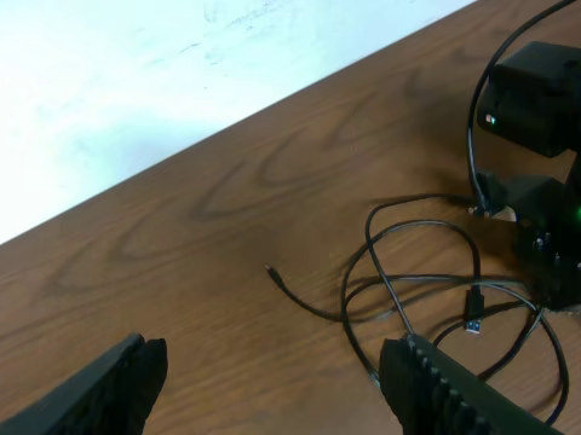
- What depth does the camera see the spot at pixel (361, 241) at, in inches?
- 17.8 in.
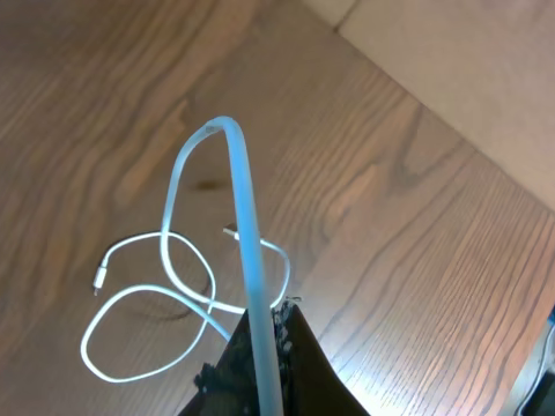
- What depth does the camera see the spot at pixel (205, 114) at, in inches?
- 14.2 in.
